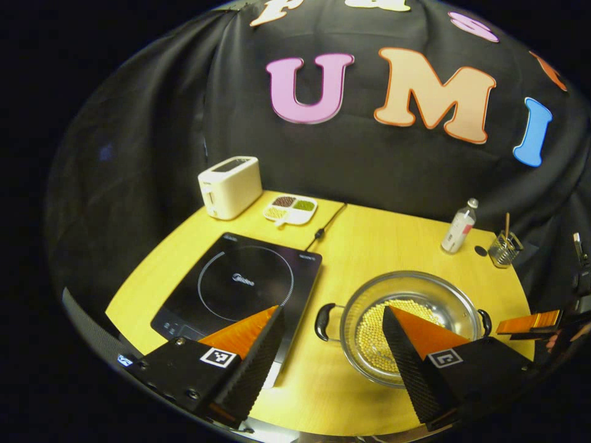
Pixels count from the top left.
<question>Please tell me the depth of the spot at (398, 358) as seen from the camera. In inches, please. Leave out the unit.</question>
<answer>3.1</answer>
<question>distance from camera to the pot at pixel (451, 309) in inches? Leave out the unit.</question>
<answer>10.2</answer>
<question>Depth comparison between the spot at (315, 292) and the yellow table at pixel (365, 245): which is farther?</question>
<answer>yellow table at pixel (365, 245)</answer>
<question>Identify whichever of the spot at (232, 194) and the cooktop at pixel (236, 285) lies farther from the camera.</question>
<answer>spot at (232, 194)</answer>
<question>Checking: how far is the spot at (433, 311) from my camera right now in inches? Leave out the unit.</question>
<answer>11.2</answer>
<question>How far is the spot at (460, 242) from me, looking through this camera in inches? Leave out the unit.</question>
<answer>14.4</answer>
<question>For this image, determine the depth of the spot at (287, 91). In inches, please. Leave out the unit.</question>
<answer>18.6</answer>
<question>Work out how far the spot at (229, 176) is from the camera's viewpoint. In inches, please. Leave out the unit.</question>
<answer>19.3</answer>
